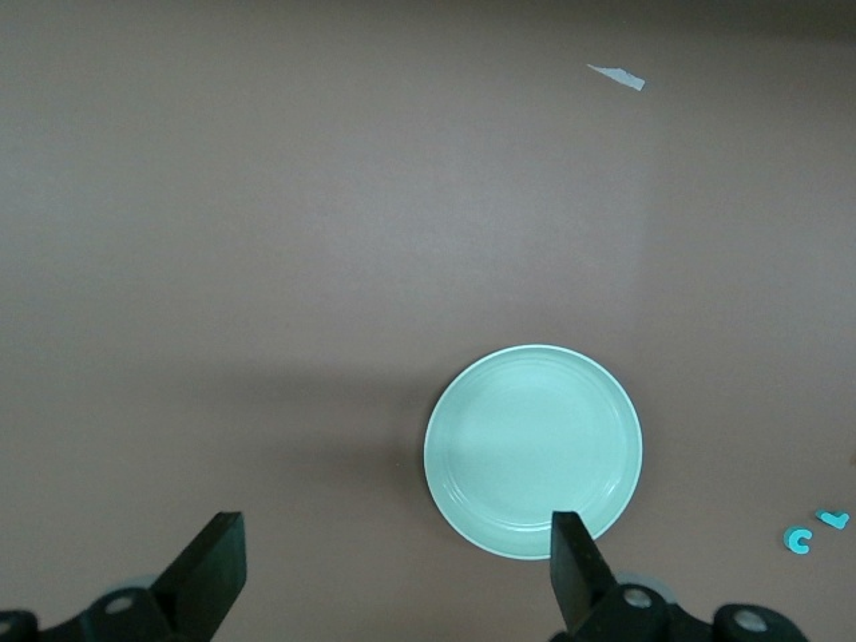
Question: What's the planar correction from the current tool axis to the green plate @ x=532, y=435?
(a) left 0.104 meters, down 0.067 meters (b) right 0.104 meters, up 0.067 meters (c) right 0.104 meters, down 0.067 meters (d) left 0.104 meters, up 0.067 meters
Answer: c

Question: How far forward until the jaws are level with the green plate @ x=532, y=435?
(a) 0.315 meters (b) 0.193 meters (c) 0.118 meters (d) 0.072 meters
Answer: a

